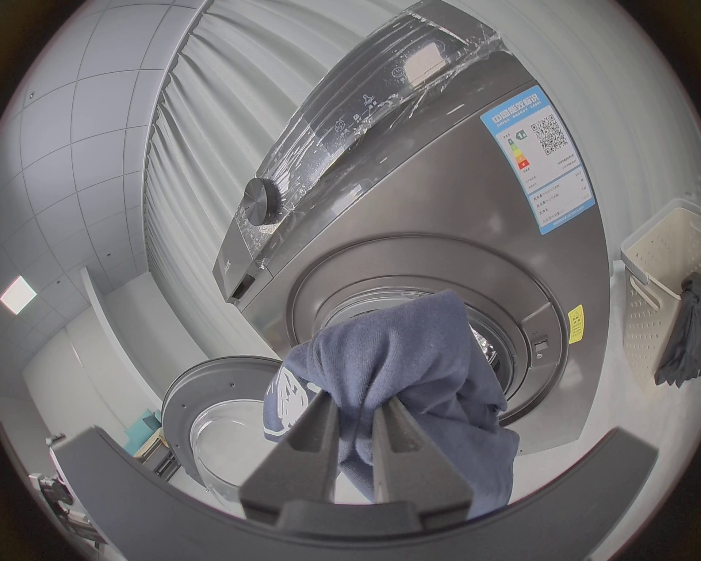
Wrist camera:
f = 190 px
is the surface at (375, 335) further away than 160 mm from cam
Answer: Nope
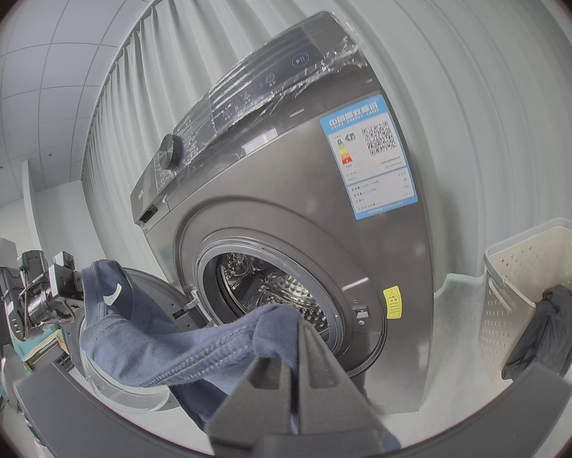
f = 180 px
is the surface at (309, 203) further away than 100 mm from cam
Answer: Yep
